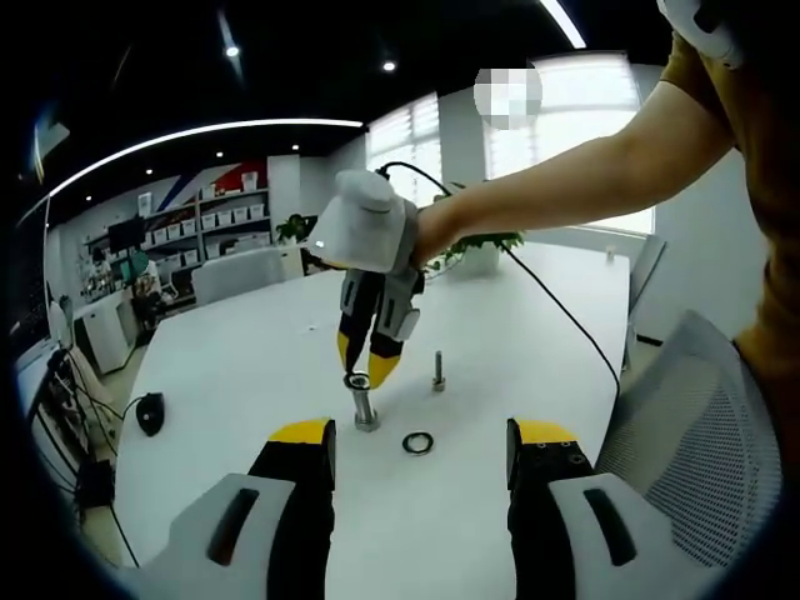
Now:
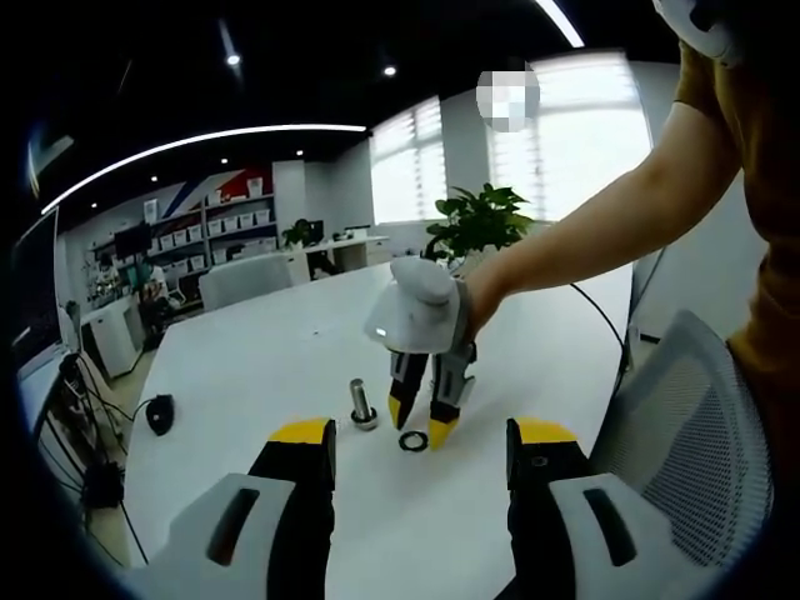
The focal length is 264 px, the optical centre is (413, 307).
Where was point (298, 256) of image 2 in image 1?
[291, 251]
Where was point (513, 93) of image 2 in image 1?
[513, 90]
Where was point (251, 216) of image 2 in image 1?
[245, 211]
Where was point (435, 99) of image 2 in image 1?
[433, 96]
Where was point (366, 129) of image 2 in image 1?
[363, 124]
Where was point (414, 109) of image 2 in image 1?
[411, 105]
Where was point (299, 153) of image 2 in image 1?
[295, 147]
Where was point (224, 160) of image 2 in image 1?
[219, 154]
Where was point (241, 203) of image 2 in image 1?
[236, 197]
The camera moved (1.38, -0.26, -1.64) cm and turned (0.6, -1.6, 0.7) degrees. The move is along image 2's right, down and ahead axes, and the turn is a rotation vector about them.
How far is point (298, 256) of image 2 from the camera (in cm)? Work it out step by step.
Match in image 1: (291, 251)
Lens distortion: too large to triangulate
Estimated depth ≈ 268.8 cm
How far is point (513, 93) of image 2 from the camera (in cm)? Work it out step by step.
Match in image 1: (513, 90)
Lens distortion: too large to triangulate
Estimated depth ≈ 194.8 cm
